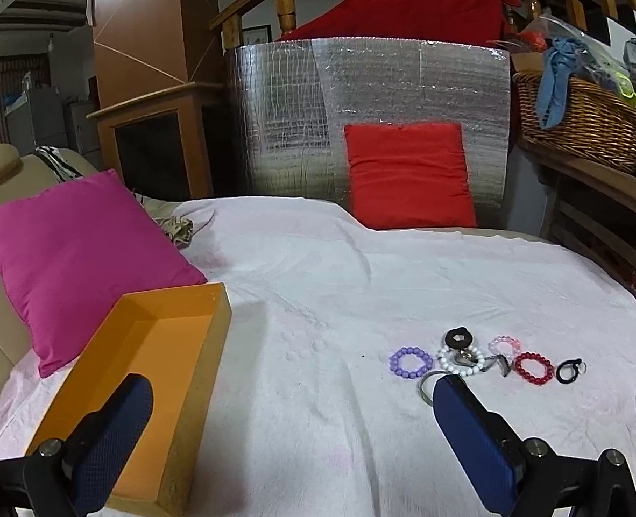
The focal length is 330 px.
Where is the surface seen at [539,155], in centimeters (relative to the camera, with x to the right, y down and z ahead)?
(75.8, -36.1, 90.3)

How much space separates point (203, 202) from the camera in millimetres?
898

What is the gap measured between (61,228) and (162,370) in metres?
0.34

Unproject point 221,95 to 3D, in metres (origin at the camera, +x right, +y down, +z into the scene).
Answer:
(-0.337, -0.600, 1.062)

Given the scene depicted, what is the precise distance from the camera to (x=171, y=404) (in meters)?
0.36

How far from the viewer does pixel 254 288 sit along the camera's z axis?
0.62 metres

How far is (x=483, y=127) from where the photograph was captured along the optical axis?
1012 mm

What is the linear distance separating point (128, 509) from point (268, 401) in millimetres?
217

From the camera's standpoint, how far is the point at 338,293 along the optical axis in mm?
592

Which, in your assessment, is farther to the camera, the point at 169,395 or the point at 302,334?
the point at 302,334

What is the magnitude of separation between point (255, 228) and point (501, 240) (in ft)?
2.06

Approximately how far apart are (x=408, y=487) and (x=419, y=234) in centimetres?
64.8

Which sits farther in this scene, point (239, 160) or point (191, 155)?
point (239, 160)

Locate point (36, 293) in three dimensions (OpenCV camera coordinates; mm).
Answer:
(-471, 50, 405)

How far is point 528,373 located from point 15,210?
913mm

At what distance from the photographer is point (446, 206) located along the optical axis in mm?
955

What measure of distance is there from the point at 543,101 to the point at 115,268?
105.4 centimetres

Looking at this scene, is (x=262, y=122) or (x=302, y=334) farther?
(x=262, y=122)

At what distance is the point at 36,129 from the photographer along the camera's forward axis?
8.968 feet

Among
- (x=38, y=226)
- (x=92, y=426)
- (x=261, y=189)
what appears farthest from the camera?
(x=261, y=189)

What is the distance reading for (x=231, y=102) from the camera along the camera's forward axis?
1.09 meters

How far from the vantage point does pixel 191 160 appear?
3.254 feet

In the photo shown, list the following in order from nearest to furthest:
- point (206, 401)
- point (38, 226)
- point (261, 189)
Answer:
point (206, 401) < point (38, 226) < point (261, 189)
